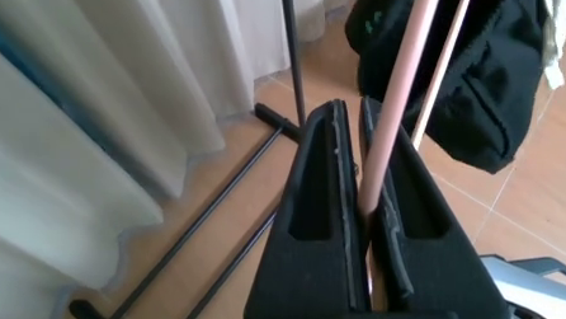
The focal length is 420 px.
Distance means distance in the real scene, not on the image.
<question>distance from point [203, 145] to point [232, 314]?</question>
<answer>49cm</answer>
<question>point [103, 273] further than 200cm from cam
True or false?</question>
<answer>False</answer>
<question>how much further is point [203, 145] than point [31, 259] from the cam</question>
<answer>34cm</answer>
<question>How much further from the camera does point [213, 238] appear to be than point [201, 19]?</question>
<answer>29cm</answer>
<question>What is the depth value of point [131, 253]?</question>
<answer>126cm</answer>
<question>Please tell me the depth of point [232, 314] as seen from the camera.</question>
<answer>115cm</answer>
